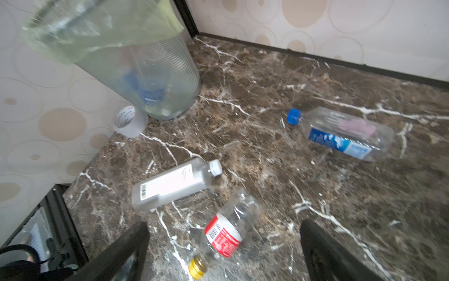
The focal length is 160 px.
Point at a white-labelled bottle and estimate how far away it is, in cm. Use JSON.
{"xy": [189, 178], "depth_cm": 31.8}
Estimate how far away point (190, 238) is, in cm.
32.8
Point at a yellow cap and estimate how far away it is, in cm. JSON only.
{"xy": [195, 271], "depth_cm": 26.1}
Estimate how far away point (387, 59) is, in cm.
35.3
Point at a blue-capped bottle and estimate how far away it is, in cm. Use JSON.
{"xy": [351, 135], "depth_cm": 26.3}
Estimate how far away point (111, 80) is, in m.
0.34
